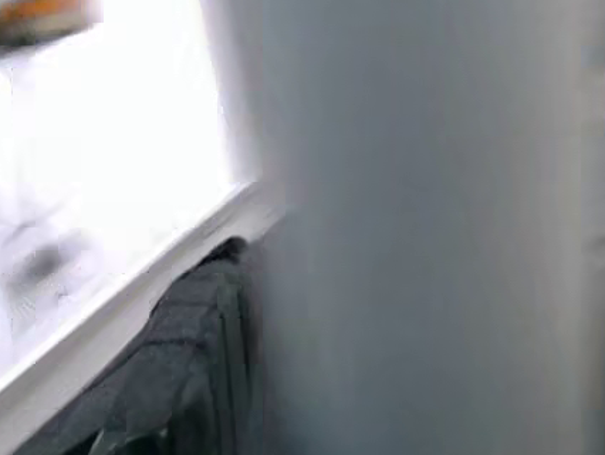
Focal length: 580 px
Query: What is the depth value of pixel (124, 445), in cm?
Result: 6 cm
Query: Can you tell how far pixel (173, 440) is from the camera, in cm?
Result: 7 cm
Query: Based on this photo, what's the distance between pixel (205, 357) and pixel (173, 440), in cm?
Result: 1 cm
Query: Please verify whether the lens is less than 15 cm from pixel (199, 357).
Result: Yes
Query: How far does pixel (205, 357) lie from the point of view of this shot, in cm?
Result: 7 cm
